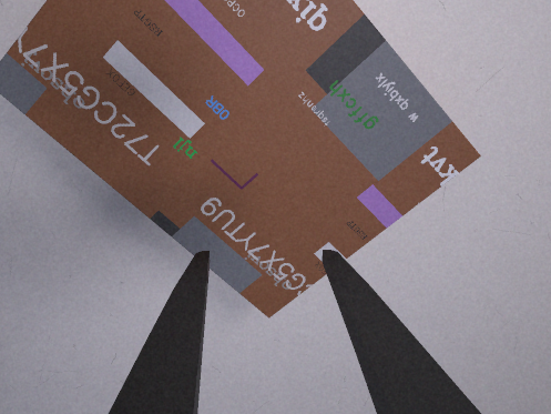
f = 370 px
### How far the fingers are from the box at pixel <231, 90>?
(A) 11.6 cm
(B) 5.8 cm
A

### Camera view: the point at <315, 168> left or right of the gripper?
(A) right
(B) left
A

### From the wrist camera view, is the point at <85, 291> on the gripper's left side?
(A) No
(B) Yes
B

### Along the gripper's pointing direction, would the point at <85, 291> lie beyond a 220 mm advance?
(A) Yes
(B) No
B

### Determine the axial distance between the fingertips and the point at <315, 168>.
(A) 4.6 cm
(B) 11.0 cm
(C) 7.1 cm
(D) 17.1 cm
B

